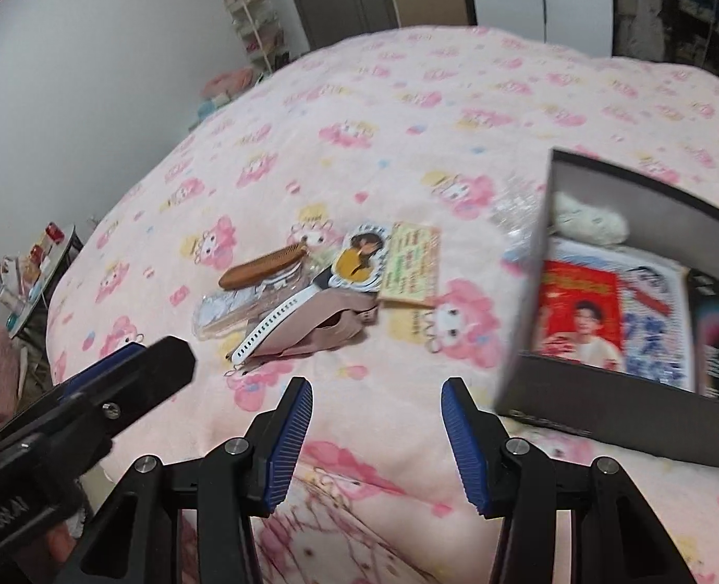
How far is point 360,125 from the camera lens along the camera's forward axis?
0.492 metres

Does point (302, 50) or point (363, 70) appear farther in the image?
point (302, 50)

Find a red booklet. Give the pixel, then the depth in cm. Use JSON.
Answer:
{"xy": [579, 309], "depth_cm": 22.2}

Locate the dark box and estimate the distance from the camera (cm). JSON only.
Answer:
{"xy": [641, 409], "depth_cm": 13.1}

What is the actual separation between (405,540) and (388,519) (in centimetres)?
2.2

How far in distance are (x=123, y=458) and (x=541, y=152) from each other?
0.676 m

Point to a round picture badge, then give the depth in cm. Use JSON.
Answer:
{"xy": [362, 252], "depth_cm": 33.6}

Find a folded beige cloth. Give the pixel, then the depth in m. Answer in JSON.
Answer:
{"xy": [323, 325], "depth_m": 0.289}

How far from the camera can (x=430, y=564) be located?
161mm

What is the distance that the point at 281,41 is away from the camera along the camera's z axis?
1.849 meters

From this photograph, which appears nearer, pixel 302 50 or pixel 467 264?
pixel 467 264

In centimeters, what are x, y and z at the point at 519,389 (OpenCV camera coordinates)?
(10.3, 6.3, 18.2)

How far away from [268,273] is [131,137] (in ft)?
6.298

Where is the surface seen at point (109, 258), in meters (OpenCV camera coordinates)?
(-0.476, -0.066, 0.471)

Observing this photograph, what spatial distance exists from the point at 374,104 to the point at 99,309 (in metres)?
0.606

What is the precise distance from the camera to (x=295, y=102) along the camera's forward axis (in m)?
0.645

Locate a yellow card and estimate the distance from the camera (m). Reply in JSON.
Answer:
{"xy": [412, 268], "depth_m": 0.321}

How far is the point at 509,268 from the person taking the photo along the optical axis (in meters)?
0.302

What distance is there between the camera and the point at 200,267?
399 mm

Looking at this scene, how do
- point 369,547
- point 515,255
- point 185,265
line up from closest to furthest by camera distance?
point 369,547 < point 515,255 < point 185,265

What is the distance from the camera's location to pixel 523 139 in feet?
1.364

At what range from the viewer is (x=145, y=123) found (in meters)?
1.459

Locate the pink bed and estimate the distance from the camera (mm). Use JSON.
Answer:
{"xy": [433, 117], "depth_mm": 503}
